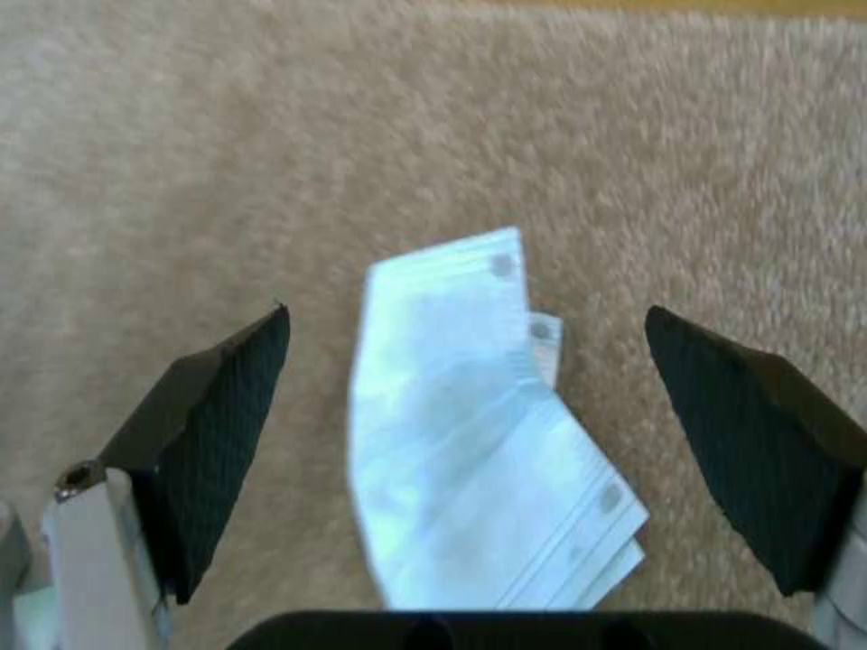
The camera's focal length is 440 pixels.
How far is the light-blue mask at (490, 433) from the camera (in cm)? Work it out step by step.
Actual size ≈ 9.6 cm
Edge pixels: (347, 474), (570, 411)
Size in the image = √((570 - 347)² + (474 - 411)²) = 232 px
Distance from the camera = focal length · actual size / size in the image = 440 · 9.6 / 232 = 18.2 cm
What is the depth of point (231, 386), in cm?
9.4
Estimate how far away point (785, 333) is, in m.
0.180
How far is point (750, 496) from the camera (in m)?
0.086
